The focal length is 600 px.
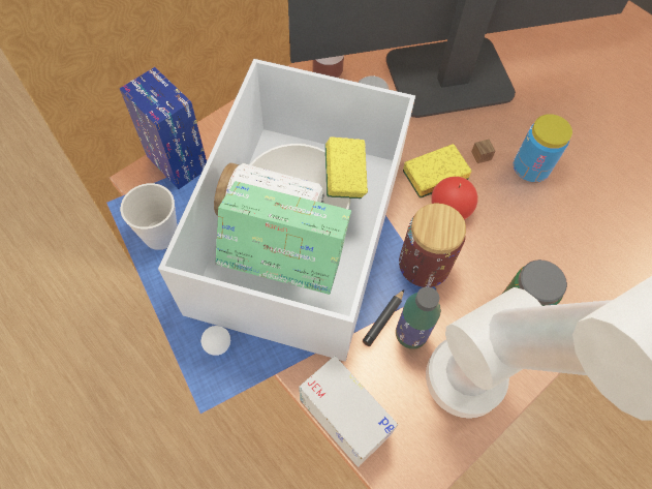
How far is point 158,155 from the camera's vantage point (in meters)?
0.984

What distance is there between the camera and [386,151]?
1047 mm

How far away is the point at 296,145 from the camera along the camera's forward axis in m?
0.956

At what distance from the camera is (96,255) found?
191.7 cm

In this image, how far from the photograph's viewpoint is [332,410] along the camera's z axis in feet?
2.589

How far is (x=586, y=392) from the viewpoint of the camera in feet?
5.760

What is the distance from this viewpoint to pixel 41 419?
1682 millimetres

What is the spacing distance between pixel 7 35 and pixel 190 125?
0.403 m

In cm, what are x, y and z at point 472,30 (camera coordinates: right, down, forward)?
(25.0, -36.4, 102.2)

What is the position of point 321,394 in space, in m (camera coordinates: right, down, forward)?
(-0.005, 0.198, 0.799)

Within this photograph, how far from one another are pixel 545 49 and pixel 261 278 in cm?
74.3

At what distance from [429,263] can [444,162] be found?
0.240 m

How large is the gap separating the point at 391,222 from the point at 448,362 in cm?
26.5

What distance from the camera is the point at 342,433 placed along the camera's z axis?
0.776m

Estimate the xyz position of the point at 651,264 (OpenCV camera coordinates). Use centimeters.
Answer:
(53.3, 3.2, 98.8)

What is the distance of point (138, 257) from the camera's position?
96.9 cm
